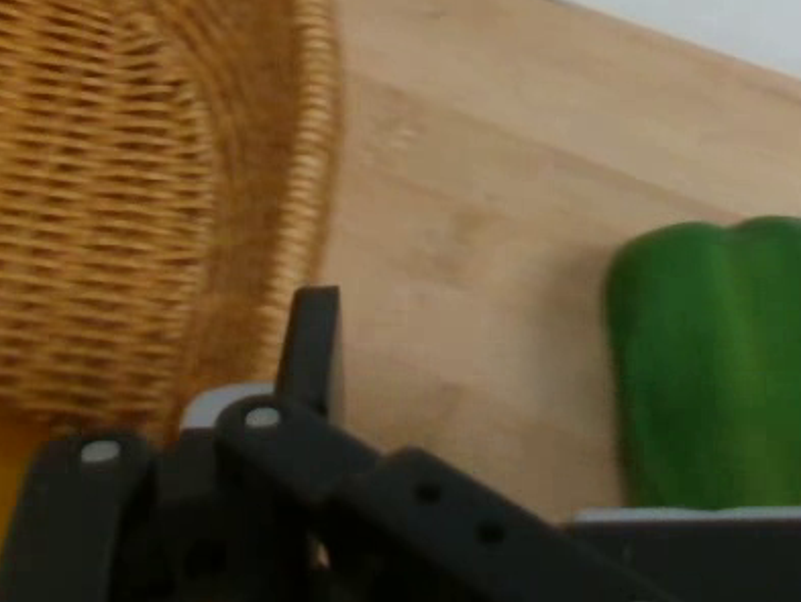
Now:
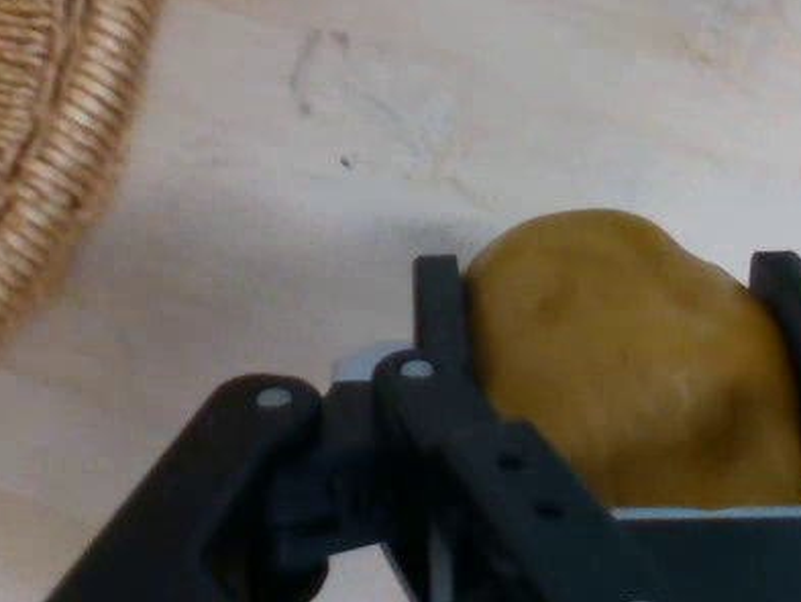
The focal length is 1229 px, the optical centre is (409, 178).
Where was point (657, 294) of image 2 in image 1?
out of view
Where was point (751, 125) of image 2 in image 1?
out of view
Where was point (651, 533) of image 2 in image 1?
on the gripper
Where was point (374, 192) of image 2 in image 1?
out of view
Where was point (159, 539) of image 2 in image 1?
on the gripper
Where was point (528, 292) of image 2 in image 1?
out of view
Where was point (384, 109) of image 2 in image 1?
out of view
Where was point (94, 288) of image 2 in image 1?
out of view
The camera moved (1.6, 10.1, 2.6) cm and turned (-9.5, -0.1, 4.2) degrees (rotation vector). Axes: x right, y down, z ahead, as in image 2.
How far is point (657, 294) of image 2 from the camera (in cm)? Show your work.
Match in image 1: out of view, so can't triangulate
Estimated depth ≈ 17.4 cm
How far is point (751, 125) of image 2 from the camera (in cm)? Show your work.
Match in image 1: out of view, so can't triangulate
Estimated depth ≈ 26.8 cm
